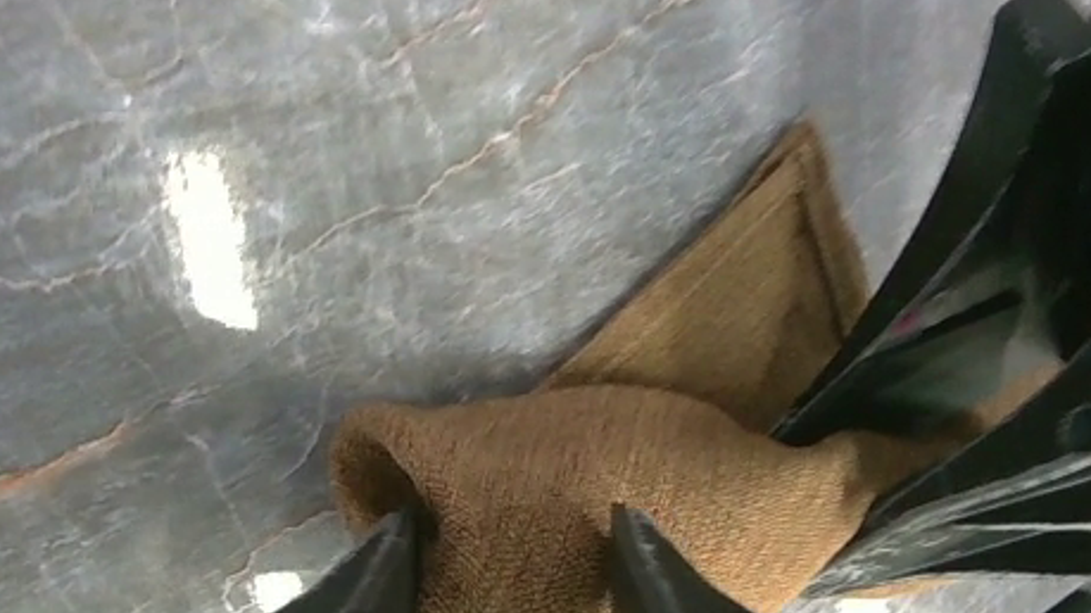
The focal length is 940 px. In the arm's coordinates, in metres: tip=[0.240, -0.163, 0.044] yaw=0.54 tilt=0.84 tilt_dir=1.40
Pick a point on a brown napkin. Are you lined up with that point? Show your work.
Brown napkin: at (657, 419)
Going straight down, the gripper lands at: (501, 526)
Error right in the image ≈ 0.045 m
Error up in the image ≈ 0.008 m
Image right, in the arm's axes = (cos(yaw), sin(yaw)) = (cos(0.54), sin(0.54)) = (0.858, 0.514)
Image up, in the arm's axes = (-sin(yaw), cos(yaw)) = (-0.514, 0.858)
Move = error right · image right + error up · image up = 0.045 · (0.858, 0.514) + 0.008 · (-0.514, 0.858) = (0.034, 0.030) m
Target = tip + move = (0.240, -0.163) + (0.034, 0.030) = (0.274, -0.133) m
Length of the move = √(0.034² + 0.030²) = 0.045 m
Lined up (within 0.02 m)? 0.045 ≥ 0.02, so no
